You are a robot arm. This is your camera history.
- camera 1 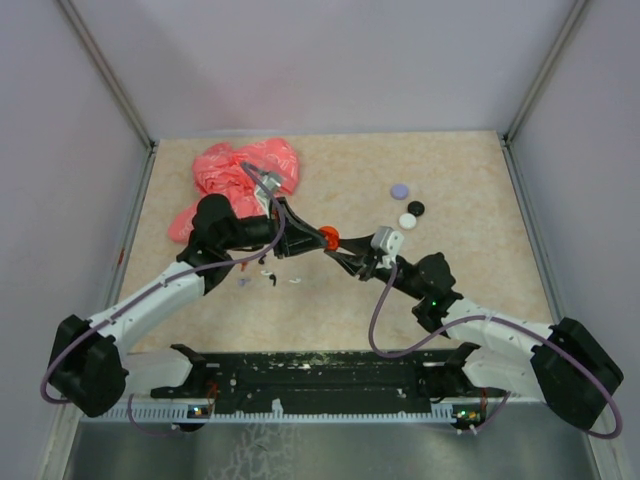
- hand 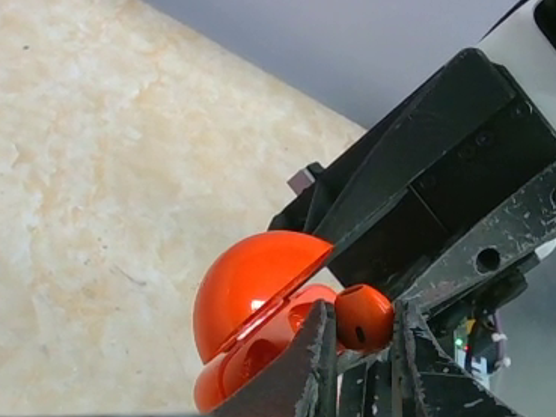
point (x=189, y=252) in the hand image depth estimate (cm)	50.4
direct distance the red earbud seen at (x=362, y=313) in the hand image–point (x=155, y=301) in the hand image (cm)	34.6
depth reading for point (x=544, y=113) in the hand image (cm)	19.9
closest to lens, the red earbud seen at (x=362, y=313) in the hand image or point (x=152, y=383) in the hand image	red earbud seen at (x=362, y=313) in the hand image
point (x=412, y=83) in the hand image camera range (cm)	75.7
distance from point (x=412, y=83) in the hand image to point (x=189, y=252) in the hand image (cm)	40.5
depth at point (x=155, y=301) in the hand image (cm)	45.9
